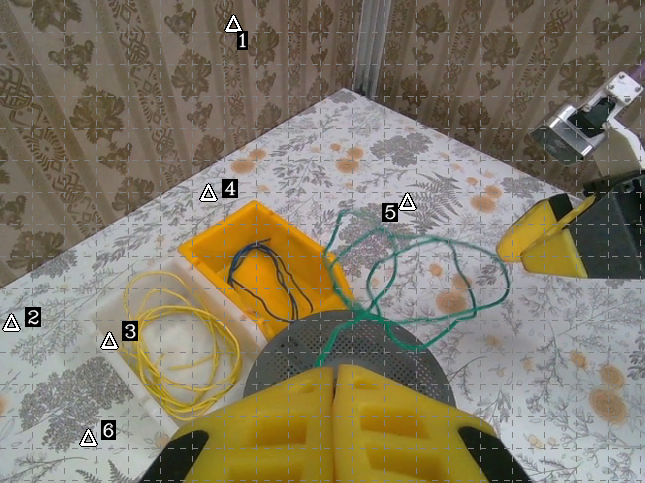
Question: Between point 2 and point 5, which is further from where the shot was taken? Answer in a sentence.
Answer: In terms of distance to the camera, between point 5 and point 2 the larger belongs to point 5.

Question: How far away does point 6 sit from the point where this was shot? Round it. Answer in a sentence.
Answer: The camera sees point 6 at a depth of 15 inches.

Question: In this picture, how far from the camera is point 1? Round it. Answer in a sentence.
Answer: From where the picture was taken, point 1 is about 22 inches away.

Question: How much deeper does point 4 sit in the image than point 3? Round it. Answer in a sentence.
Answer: The difference in camera distance, point 4 minus point 3, is 9 inches.

